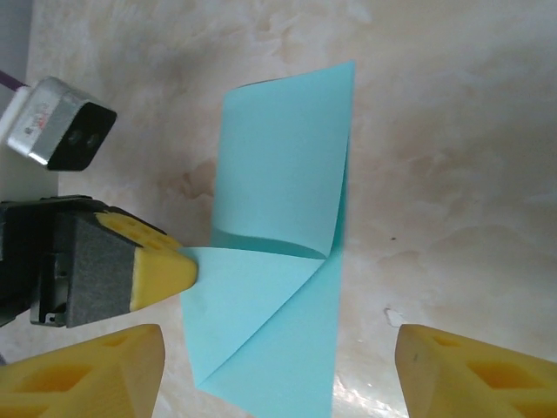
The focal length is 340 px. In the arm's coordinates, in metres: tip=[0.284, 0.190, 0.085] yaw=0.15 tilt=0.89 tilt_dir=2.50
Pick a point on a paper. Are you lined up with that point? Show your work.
Paper: pixel (259, 308)
Where the gripper would land if lowered straight down: (391, 310)
Error right in the image ≈ -0.076 m
Error up in the image ≈ -0.005 m
Image right, in the arm's axes = (cos(yaw), sin(yaw)) = (cos(0.15), sin(0.15)) = (0.989, 0.149)
Image up, in the arm's axes = (-sin(yaw), cos(yaw)) = (-0.149, 0.989)
Move = error right × image right + error up × image up = -0.076 × (0.989, 0.149) + (-0.005) × (-0.149, 0.989) = (-0.074, -0.016) m
New position = tip + move = (0.284, 0.190) + (-0.074, -0.016) = (0.210, 0.174) m
Length of the move = √((-0.074)² + (-0.016)²) = 0.076 m
Lined up (within 0.02 m)? 0.076 ≥ 0.02, so no
